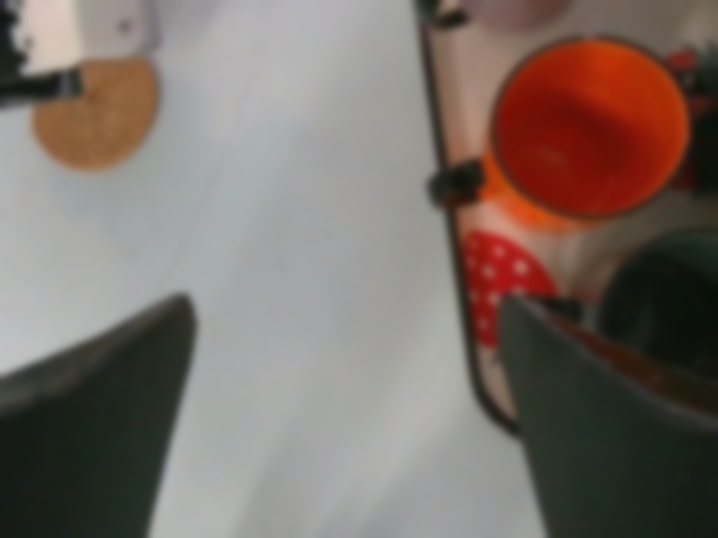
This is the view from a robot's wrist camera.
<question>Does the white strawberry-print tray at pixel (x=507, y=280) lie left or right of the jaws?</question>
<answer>right</answer>
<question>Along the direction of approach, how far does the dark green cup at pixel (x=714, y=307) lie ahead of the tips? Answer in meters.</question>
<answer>0.077 meters</answer>
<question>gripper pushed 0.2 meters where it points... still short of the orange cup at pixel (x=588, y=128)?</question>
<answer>no</answer>
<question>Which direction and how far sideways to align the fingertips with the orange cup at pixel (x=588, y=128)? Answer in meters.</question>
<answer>right 0.143 meters</answer>
